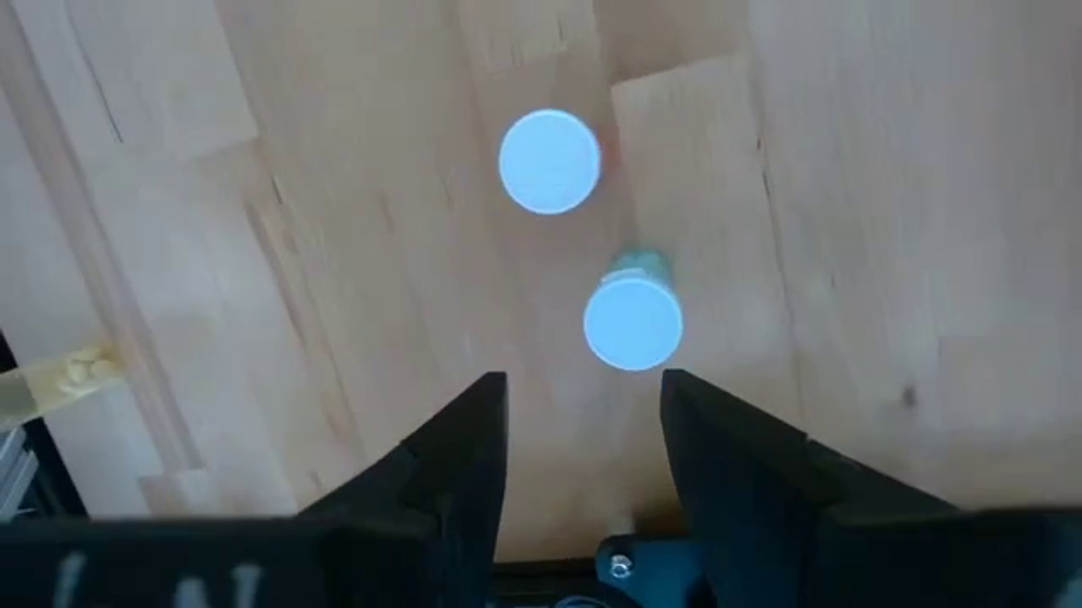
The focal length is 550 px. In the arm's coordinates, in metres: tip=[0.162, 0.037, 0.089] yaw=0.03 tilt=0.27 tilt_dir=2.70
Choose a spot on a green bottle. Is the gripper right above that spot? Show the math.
Green bottle: at (631, 318)
Going straight down, the gripper lands at: (615, 340)
Offset right in the image: about 0.003 m
Offset up in the image: about 0.006 m
Image right, in the arm's axes = (cos(yaw), sin(yaw)) = (cos(0.03), sin(0.03)) = (1.000, 0.030)
Image up, in the arm's axes = (-sin(yaw), cos(yaw)) = (-0.030, 1.000)
Move = offset right * image right + offset up * image up = 0.003 * (1.000, 0.030) + 0.006 * (-0.030, 1.000) = (0.003, 0.006) m
Target = tip + move = (0.162, 0.037) + (0.003, 0.006) = (0.165, 0.043) m
Length of the move = sqrt(0.003^2 + 0.006^2) = 0.007 m
Lined up (within 0.02 m)? 0.007 < 0.02, so yes
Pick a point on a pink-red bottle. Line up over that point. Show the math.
Pink-red bottle: at (550, 164)
Going straight down, the gripper lands at: (615, 340)
Offset right in the image: about -0.019 m
Offset up in the image: about 0.046 m
Image right, in the arm's axes = (cos(yaw), sin(yaw)) = (cos(0.03), sin(0.03)) = (1.000, 0.030)
Image up, in the arm's axes = (-sin(yaw), cos(yaw)) = (-0.030, 1.000)
Move = offset right * image right + offset up * image up = -0.019 * (1.000, 0.030) + 0.046 * (-0.030, 1.000) = (-0.020, 0.045) m
Target = tip + move = (0.162, 0.037) + (-0.020, 0.045) = (0.142, 0.082) m
Length of the move = sqrt((-0.020)^2 + 0.045^2) = 0.049 m
Already lined up (within 0.02 m)? 0.049 >= 0.02, so no
